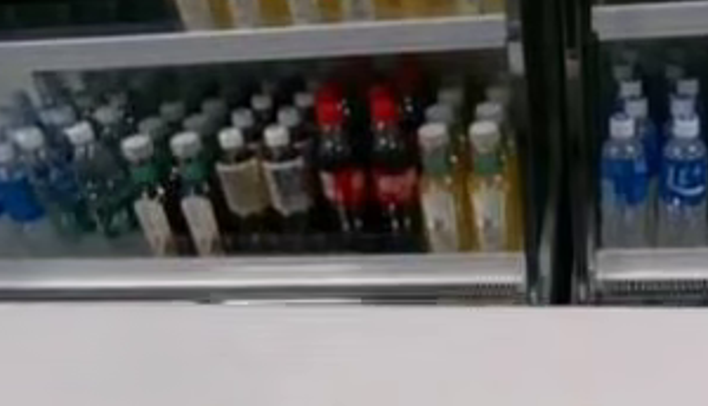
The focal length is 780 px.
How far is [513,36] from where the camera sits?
2.943 feet

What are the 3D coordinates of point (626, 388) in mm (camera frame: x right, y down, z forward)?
(95, 65, 260)

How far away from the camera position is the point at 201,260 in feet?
3.956

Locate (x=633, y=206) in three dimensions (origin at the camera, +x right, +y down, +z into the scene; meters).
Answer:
(0.369, 0.002, 0.997)

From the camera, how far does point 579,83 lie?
90.0 cm

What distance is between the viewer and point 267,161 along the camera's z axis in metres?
1.152

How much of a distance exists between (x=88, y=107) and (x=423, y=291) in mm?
605

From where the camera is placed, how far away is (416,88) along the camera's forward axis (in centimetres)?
117.3

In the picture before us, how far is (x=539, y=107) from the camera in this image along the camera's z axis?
0.927 m

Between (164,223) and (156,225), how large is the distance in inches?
0.49

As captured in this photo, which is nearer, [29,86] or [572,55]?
[572,55]

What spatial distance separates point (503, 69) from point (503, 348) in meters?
0.967

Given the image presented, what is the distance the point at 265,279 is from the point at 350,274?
12.3cm

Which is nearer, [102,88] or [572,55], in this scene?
[572,55]

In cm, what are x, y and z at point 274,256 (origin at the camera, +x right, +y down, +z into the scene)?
(-11.2, 8.1, 121.6)

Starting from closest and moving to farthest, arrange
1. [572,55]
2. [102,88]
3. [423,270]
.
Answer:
[572,55]
[423,270]
[102,88]

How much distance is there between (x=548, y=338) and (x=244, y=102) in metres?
1.063

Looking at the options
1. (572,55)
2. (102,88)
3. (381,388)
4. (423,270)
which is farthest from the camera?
(102,88)

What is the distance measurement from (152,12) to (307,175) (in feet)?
0.931

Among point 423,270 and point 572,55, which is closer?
point 572,55

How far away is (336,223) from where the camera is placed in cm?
117.8

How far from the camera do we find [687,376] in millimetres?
258

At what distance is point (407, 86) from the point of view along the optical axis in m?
1.162
